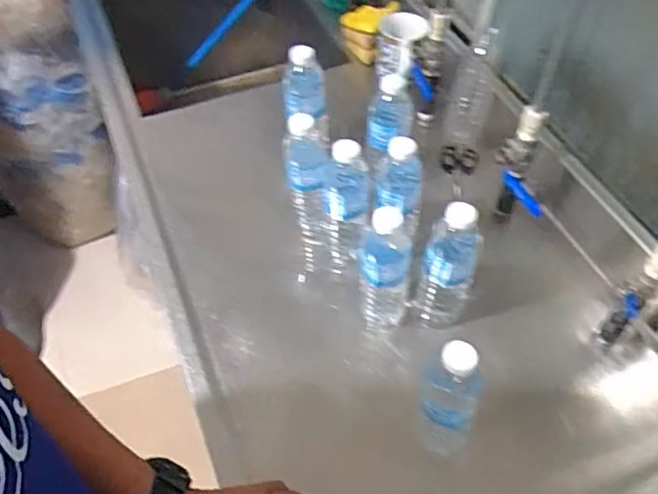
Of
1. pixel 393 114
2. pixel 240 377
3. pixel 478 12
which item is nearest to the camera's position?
pixel 240 377

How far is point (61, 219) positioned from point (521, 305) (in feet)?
4.57

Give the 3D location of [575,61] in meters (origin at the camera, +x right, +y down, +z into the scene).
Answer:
(0.377, -0.284, 0.924)

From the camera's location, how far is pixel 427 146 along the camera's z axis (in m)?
1.04

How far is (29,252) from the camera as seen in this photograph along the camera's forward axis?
75.05 inches

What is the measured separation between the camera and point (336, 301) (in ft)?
2.74

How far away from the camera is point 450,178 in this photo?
3.200 ft

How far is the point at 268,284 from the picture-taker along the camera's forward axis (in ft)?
2.80

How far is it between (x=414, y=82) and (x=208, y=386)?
56.5 centimetres

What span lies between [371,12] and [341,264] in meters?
0.51

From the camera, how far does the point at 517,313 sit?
84.4 centimetres

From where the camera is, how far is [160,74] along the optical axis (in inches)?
61.08

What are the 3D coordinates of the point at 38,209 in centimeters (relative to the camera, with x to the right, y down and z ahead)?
(-84.7, -11.0, 175.8)

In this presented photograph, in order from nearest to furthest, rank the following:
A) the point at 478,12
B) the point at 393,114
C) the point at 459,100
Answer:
the point at 393,114 → the point at 459,100 → the point at 478,12

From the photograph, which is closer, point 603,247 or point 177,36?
point 603,247

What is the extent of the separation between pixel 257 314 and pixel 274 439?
0.585 feet

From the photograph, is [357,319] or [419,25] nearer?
[357,319]

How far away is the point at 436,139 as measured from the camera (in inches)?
40.66

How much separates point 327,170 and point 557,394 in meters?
0.42

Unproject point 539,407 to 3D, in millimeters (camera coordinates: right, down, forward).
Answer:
(266, 203, 761)

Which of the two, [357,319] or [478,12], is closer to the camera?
[357,319]

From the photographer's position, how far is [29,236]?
6.323ft

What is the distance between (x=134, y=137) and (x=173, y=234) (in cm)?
26.1
